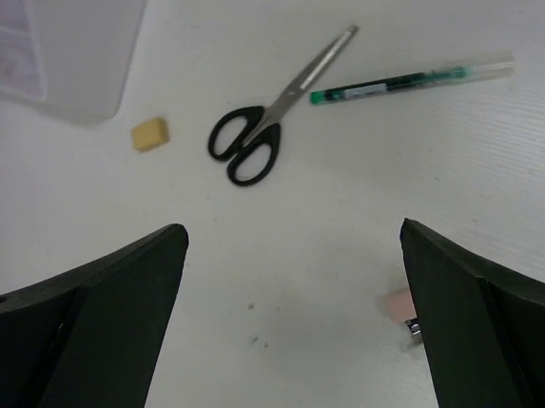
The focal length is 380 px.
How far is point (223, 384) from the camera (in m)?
0.313
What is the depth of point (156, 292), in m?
0.119
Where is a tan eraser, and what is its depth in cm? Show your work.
Location: (150, 134)
Edge pixels: (145, 122), (154, 147)
Size in the image = √((154 - 145)² + (147 - 122)²) = 27 px
Physical size ≈ 2.5 cm
Depth = focal length · physical size / size in the image = 380 · 2.5 / 27 = 35.2 cm
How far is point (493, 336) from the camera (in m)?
0.076
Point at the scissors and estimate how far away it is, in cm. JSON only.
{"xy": [261, 131], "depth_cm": 30.5}
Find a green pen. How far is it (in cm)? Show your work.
Location: (493, 66)
Edge pixels: (310, 99), (514, 62)
Size in the image = √((514 - 310)² + (99 - 62)²) = 207 px
Physical size ≈ 14.3 cm
Depth = focal length · physical size / size in the image = 380 · 14.3 / 207 = 26.3 cm
